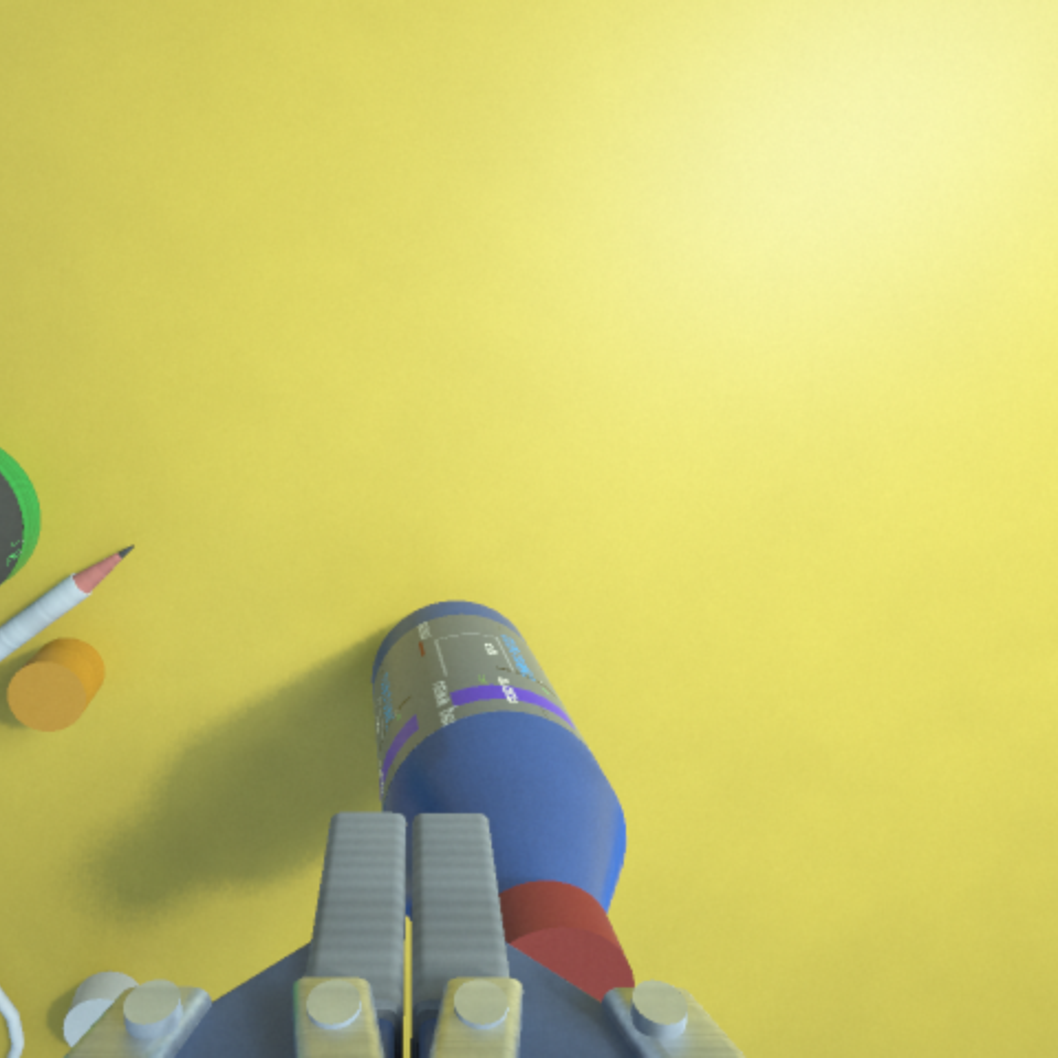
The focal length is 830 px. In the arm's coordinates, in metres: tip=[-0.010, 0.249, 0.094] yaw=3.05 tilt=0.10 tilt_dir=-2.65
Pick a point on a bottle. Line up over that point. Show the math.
Bottle: at (512, 770)
Where the gripper would land: (368, 536)
Gap right in the picture ≈ 0.029 m
Gap up in the picture ≈ -0.027 m
Picture right, in the arm's axes = (cos(yaw), sin(yaw)) = (cos(3.05), sin(3.05)) = (-0.996, 0.091)
Picture up, in the arm's axes = (-sin(yaw), cos(yaw)) = (-0.091, -0.996)
Move = gap right · picture right + gap up · picture up = 0.029 · (-0.996, 0.091) + (-0.027) · (-0.091, -0.996) = (-0.026, 0.030) m
Goal = tip + move = (-0.010, 0.249) + (-0.026, 0.030) = (-0.036, 0.279) m
Length of the move = √((-0.026)² + 0.030²) = 0.040 m
Lined up already (within 0.02 m)? 0.040 ≥ 0.02, so no
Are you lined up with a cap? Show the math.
Cap: at (93, 1001)
Where the gripper would land: (368, 536)
Gap right in the picture ≈ -0.096 m
Gap up in the picture ≈ -0.165 m
Picture right, in the arm's axes = (cos(yaw), sin(yaw)) = (cos(3.05), sin(3.05)) = (-0.996, 0.091)
Picture up, in the arm's axes = (-sin(yaw), cos(yaw)) = (-0.091, -0.996)
Move = gap right · picture right + gap up · picture up = -0.096 · (-0.996, 0.091) + (-0.165) · (-0.091, -0.996) = (0.111, 0.156) m
Goal = tip + move = (-0.010, 0.249) + (0.111, 0.156) = (0.101, 0.405) m
Length of the move = √(0.111² + 0.156²) = 0.191 m
Lined up (within 0.02 m)? 0.191 ≥ 0.02, so no
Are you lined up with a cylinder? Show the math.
Cylinder: at (56, 684)
Where the gripper would land: (368, 536)
Gap right in the picture ≈ -0.097 m
Gap up in the picture ≈ -0.041 m
Picture right, in the arm's axes = (cos(yaw), sin(yaw)) = (cos(3.05), sin(3.05)) = (-0.996, 0.091)
Picture up, in the arm's axes = (-sin(yaw), cos(yaw)) = (-0.091, -0.996)
Move = gap right · picture right + gap up · picture up = -0.097 · (-0.996, 0.091) + (-0.041) · (-0.091, -0.996) = (0.100, 0.032) m
Goal = tip + move = (-0.010, 0.249) + (0.100, 0.032) = (0.090, 0.281) m
Length of the move = √(0.100² + 0.032²) = 0.105 m
Lined up (within 0.02 m)? 0.105 ≥ 0.02, so no
